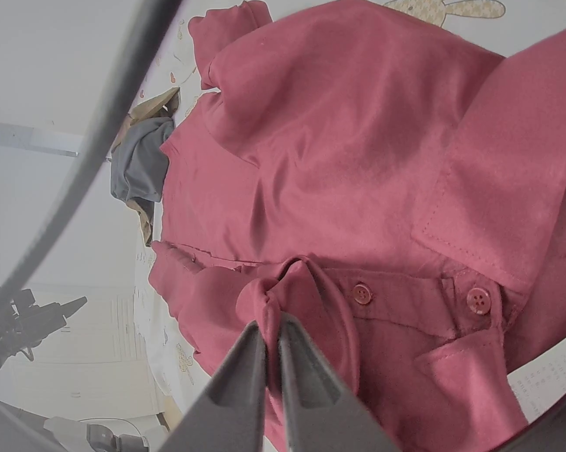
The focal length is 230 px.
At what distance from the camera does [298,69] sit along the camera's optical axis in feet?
0.359

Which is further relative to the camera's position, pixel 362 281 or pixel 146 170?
pixel 146 170

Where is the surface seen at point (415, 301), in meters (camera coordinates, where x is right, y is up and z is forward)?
(0.063, -0.037, 0.097)

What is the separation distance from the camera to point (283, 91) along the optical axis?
0.127 metres

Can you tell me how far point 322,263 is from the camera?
0.456ft

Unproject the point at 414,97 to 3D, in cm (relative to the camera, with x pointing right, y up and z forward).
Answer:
(5.5, 5.2, 7.7)

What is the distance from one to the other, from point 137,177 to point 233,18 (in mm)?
534

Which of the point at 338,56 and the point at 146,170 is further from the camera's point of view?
the point at 146,170

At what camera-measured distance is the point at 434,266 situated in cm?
8.9

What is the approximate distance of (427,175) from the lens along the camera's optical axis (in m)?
0.090

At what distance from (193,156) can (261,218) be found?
0.711 feet

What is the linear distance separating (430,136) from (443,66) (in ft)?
0.098

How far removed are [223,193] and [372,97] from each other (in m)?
0.175

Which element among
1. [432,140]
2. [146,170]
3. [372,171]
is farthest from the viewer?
[146,170]

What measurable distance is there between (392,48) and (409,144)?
4.2cm

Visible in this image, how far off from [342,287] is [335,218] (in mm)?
40

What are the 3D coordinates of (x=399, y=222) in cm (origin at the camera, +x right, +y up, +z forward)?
(5.7, 0.1, 10.5)

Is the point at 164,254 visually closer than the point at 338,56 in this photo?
No

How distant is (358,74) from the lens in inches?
3.46

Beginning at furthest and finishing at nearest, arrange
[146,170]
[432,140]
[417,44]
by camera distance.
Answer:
[146,170] → [432,140] → [417,44]

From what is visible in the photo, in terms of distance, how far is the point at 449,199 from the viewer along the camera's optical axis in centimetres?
8.0

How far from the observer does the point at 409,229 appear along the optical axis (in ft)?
0.333

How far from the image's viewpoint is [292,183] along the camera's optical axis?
153 millimetres
